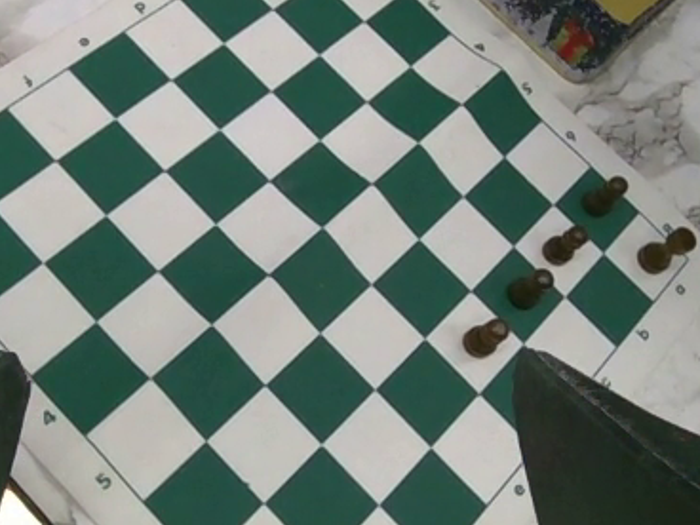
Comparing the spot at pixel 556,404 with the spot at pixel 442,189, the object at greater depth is the spot at pixel 442,189.
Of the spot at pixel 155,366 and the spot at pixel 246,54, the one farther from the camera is the spot at pixel 246,54.
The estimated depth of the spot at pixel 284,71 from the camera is 44.0 centimetres.
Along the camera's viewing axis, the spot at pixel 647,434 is 10.4 centimetres out.
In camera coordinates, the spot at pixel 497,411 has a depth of 40.1 centimetres.
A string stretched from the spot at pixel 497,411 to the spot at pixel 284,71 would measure 20.8 centimetres.
